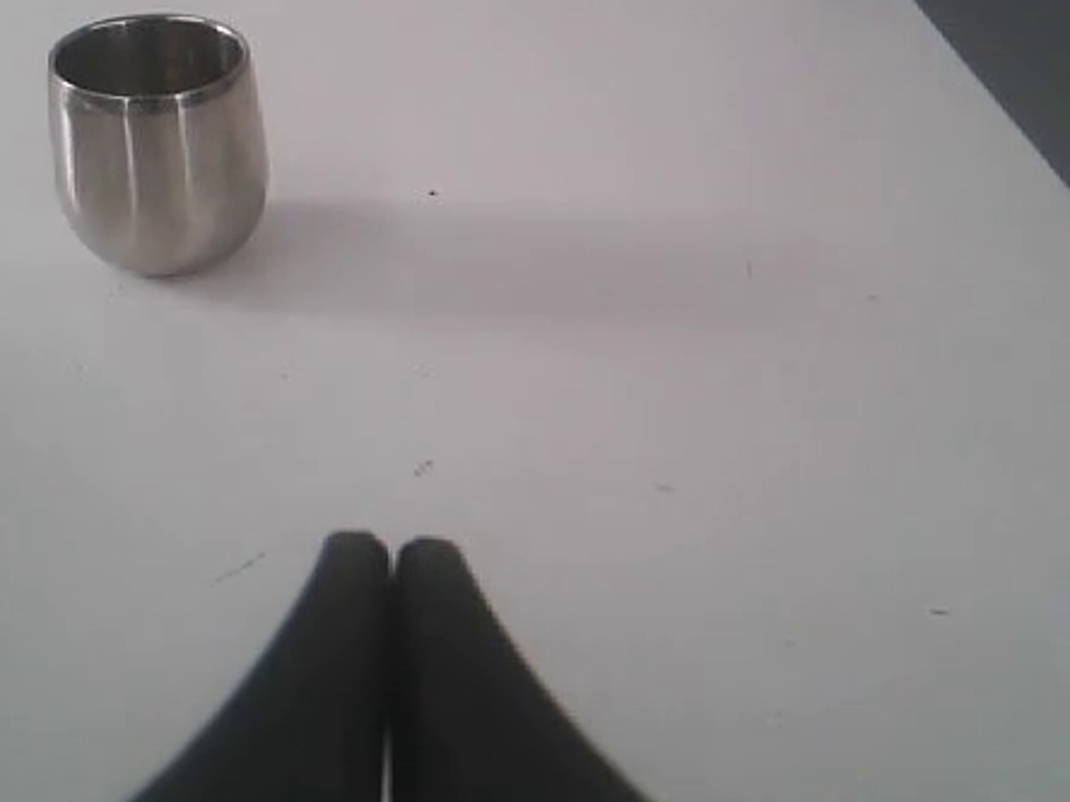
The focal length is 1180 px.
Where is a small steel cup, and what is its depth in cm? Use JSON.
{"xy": [189, 143], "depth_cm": 39.6}
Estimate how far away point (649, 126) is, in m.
0.53
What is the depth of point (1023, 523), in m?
0.34
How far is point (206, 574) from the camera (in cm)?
32.5
